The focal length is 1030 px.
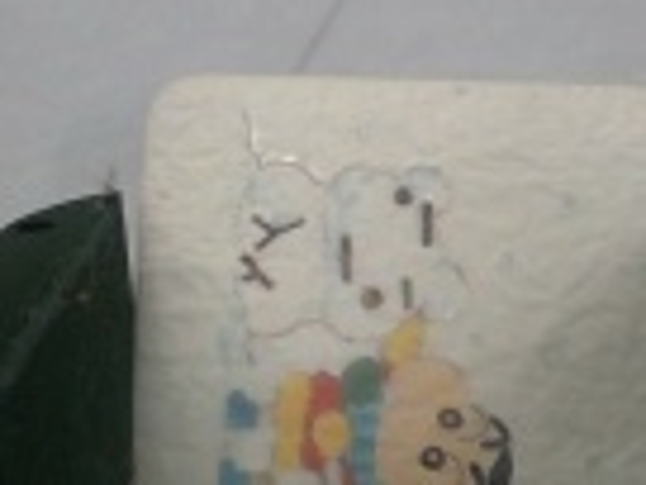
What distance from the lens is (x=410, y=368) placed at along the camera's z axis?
88 mm

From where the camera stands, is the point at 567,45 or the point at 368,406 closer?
the point at 368,406

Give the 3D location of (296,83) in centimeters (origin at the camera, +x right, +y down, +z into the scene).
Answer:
(-0.2, -1.4, 9.5)

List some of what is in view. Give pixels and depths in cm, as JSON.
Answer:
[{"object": "small white square tile", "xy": [434, 230], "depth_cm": 9.1}]

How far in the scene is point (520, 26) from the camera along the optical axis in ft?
0.49

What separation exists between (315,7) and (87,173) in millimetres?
40

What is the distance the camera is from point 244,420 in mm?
87

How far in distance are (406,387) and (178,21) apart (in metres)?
0.08

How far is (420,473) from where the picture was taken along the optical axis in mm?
86

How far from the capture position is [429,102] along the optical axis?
9.4 centimetres

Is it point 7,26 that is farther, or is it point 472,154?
point 7,26

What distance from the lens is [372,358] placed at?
0.09 metres

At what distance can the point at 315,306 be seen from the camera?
0.09 meters

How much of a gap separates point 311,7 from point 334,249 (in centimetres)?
6.8

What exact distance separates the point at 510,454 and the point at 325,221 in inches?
1.01

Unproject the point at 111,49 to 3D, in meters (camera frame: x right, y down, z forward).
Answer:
(-0.029, -0.026, 0.147)

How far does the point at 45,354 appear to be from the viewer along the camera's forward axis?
0.252ft

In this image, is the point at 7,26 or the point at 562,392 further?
the point at 7,26
